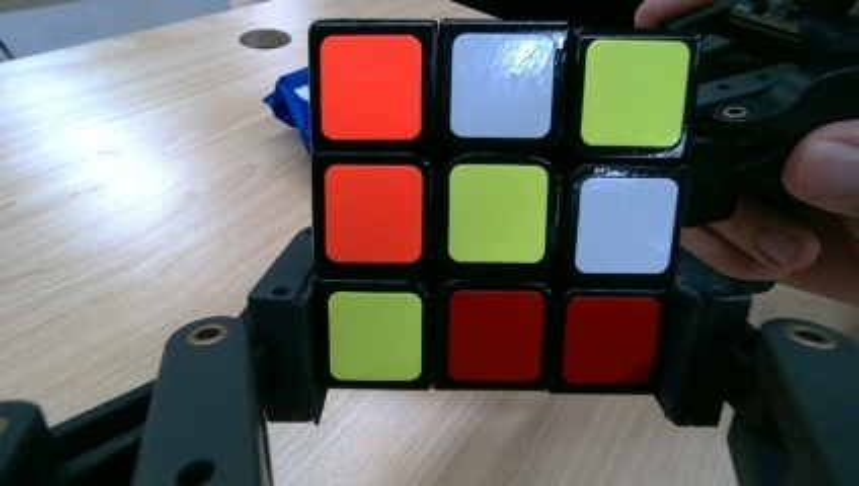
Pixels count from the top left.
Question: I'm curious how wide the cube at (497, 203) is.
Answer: 1.6 cm

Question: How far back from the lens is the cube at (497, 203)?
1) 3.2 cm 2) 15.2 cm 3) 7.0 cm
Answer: 3

